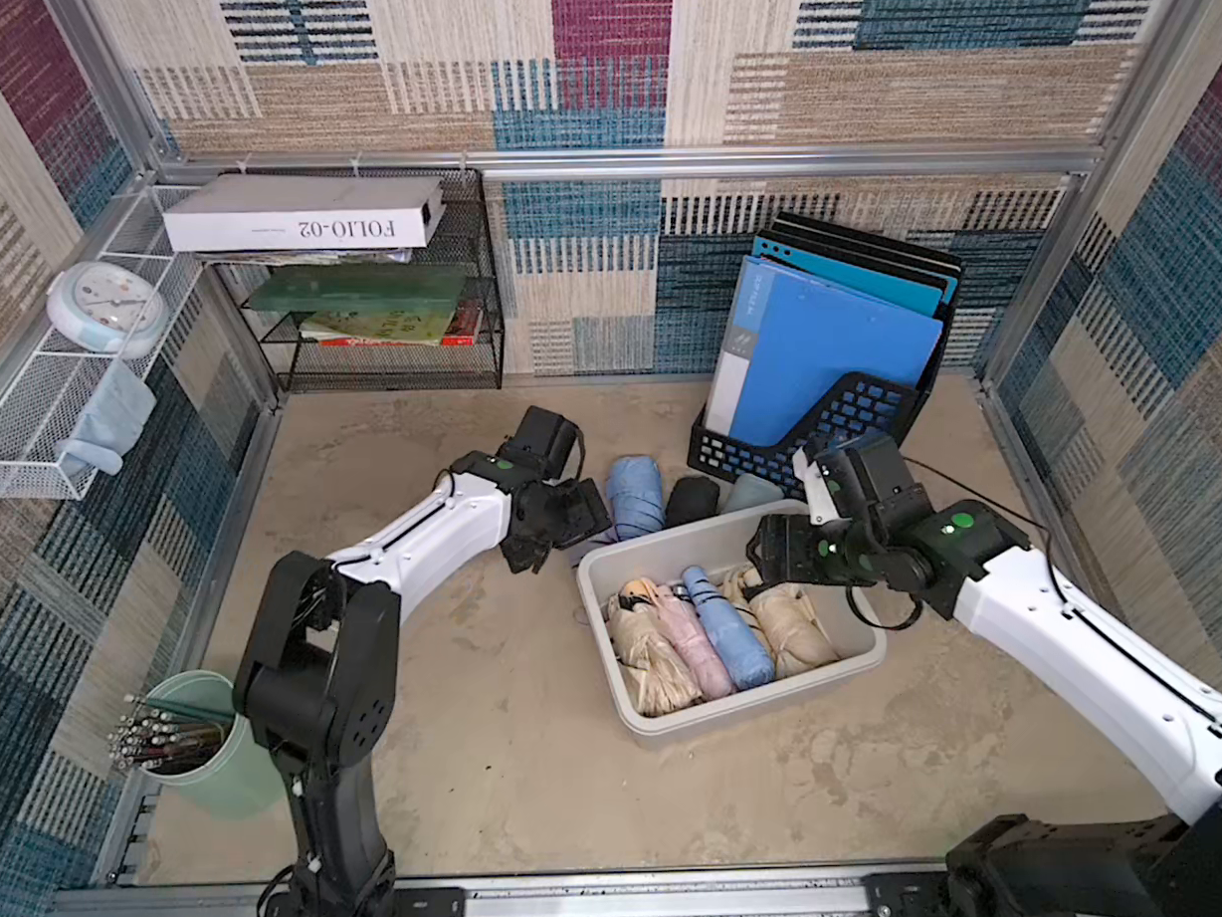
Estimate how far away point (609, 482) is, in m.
1.064
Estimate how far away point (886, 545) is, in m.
0.600
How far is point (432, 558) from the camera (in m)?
0.574
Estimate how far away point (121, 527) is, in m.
0.893
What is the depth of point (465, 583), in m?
1.005
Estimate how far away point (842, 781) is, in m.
0.840
